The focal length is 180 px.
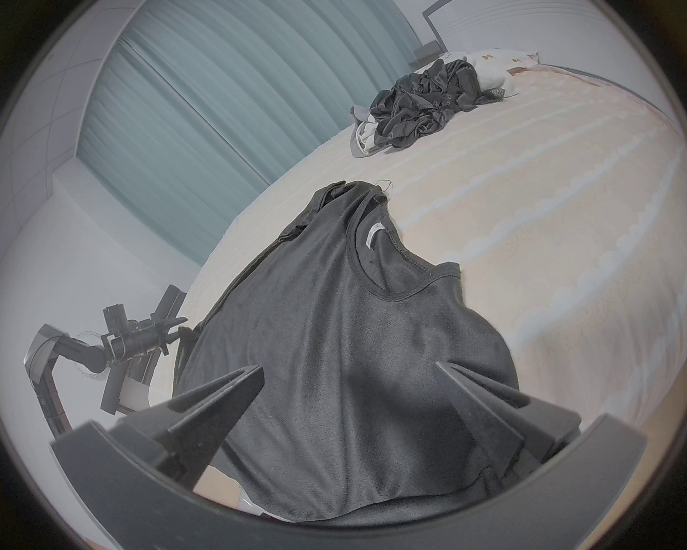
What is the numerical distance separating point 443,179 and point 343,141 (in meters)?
0.688

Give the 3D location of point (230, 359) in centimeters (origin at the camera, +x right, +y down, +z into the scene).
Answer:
(-17.4, 13.0, 24.4)

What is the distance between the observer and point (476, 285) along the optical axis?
0.392 feet

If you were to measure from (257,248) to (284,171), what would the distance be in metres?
1.343

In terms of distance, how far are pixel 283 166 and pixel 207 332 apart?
1.535 m

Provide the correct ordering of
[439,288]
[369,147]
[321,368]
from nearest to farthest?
[439,288] < [321,368] < [369,147]

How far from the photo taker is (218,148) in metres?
1.236

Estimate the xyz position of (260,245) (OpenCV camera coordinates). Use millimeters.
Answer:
(-218, -78, 463)

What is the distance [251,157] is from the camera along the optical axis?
1.342m

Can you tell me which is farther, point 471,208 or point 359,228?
point 359,228

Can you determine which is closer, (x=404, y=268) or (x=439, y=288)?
(x=439, y=288)

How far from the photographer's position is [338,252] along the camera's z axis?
23.0 centimetres

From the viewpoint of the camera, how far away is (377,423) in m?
0.105

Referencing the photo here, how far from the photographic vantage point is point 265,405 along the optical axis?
0.534ft

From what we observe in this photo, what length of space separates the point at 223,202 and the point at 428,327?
214.3 cm

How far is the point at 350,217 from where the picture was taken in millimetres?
257

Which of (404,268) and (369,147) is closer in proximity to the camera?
(404,268)

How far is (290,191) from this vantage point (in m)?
0.644

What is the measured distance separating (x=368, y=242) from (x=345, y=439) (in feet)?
0.625

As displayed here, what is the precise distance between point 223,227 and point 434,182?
7.437 ft

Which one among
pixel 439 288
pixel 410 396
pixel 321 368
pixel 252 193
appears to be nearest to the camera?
pixel 410 396

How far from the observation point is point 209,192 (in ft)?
5.011

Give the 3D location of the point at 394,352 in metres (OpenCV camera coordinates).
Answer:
(0.038, 0.057, 0.127)
